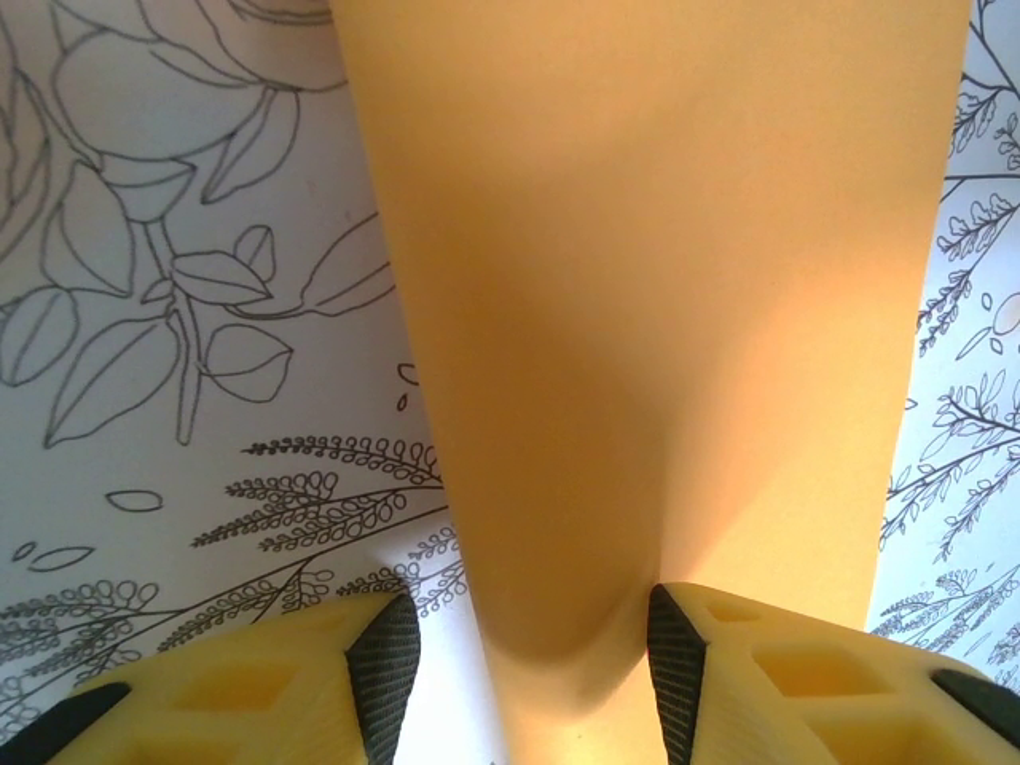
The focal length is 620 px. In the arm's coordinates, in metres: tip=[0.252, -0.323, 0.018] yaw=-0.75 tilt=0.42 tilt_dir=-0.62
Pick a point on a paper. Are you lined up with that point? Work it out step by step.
Paper: at (217, 453)
Spot straight below the gripper: (520, 600)
Offset right in the image ≈ -0.038 m
Offset up in the image ≈ 0.033 m
Image right, in the arm's axes = (cos(yaw), sin(yaw)) = (cos(-0.75), sin(-0.75)) = (0.732, -0.682)
Image up, in the arm's axes = (-sin(yaw), cos(yaw)) = (0.682, 0.732)
Move = offset right × image right + offset up × image up = -0.038 × (0.732, -0.682) + 0.033 × (0.682, 0.732) = (-0.005, 0.050) m
Goal = tip + move = (0.252, -0.323) + (-0.005, 0.050) = (0.247, -0.273) m
Distance to move = √((-0.005)² + 0.050²) = 0.050 m
Lined up (within 0.02 m)? 0.050 ≥ 0.02, so no
